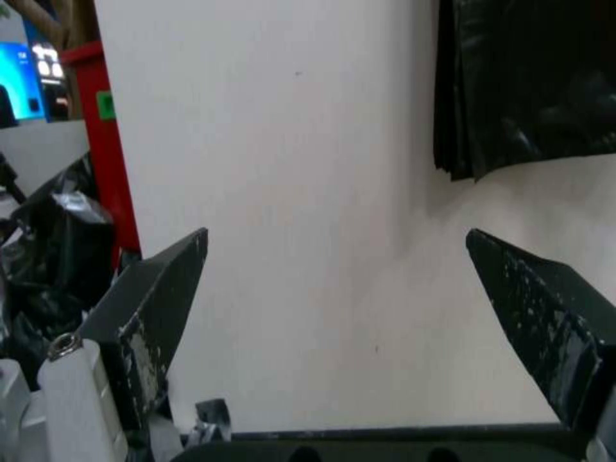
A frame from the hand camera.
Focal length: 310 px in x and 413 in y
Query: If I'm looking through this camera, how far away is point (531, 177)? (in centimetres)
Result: 43.0 centimetres
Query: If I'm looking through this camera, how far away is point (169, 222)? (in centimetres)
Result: 49.0 centimetres
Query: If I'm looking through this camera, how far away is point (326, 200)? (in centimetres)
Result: 45.9 centimetres
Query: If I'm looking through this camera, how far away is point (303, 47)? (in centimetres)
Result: 41.7 centimetres
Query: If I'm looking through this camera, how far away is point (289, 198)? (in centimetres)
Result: 46.3 centimetres
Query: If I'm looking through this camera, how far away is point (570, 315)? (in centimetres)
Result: 7.6 centimetres
